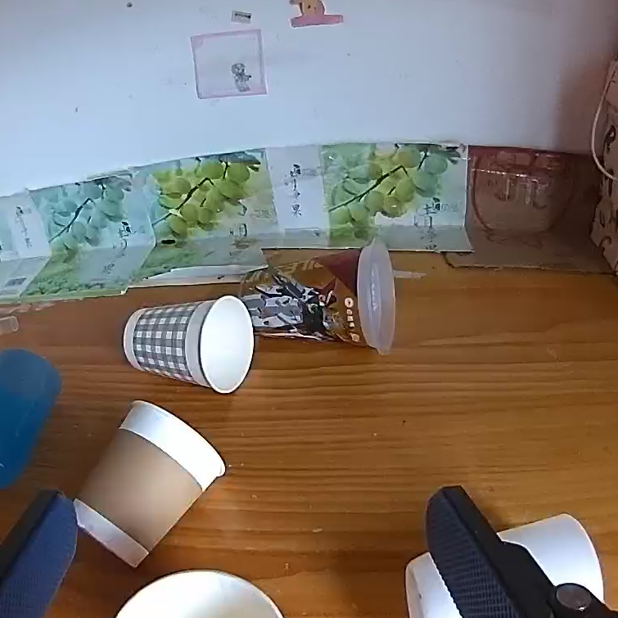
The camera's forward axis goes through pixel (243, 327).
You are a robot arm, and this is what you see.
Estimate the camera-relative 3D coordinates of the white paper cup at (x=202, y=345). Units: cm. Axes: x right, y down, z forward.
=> -3.5, -0.8, 34.7
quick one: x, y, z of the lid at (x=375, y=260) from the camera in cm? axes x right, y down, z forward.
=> 8.8, -7.0, 35.7
